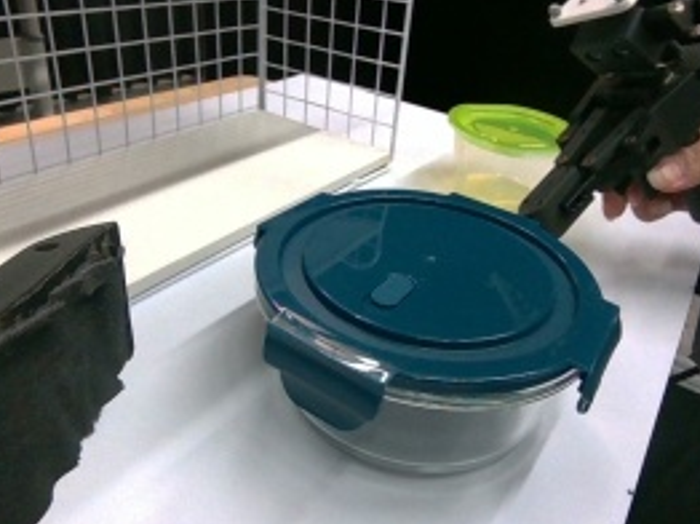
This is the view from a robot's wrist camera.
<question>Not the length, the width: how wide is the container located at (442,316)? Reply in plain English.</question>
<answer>That'd be about 13.9 centimeters.</answer>
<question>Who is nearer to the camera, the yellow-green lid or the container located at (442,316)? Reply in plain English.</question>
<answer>It looks like the container is nearer.</answer>
